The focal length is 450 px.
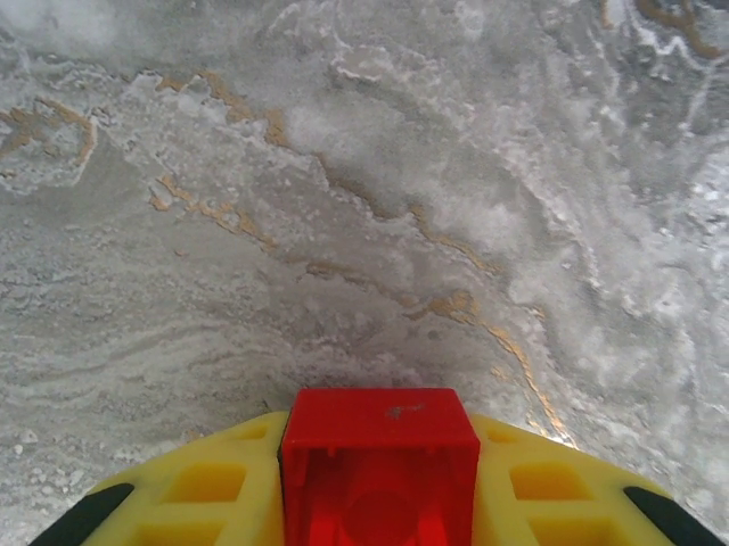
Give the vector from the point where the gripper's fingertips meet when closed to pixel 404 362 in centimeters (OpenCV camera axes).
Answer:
(0.6, -1.6, 0.3)

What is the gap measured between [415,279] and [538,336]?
0.101 feet

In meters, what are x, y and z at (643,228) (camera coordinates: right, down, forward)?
(0.059, -0.010, 0.096)

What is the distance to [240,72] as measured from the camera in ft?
0.274

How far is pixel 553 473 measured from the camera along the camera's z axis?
0.066m

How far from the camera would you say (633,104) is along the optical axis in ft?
0.300

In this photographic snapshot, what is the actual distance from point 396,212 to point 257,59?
1.54 inches

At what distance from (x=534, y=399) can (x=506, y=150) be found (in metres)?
0.055

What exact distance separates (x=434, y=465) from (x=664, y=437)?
7.1 centimetres

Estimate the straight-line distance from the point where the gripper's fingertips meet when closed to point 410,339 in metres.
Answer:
0.022

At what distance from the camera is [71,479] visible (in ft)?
0.308

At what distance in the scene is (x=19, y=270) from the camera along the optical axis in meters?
0.086

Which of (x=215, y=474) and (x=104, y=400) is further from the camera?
(x=104, y=400)

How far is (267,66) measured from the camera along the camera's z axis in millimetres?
84

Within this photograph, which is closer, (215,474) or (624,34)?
(215,474)

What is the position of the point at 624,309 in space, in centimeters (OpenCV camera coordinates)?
(5.7, 0.8, 9.9)

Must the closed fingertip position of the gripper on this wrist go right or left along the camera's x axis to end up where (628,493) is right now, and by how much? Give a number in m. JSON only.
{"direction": "right", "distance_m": 0.034}

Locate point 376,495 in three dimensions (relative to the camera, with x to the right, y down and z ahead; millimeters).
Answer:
(1, 36, 71)

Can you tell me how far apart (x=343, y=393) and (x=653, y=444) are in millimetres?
78

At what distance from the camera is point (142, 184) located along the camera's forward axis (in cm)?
8.5

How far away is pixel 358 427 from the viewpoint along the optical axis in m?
0.074

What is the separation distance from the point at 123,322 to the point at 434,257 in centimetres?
6.4

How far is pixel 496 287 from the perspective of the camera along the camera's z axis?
95 millimetres
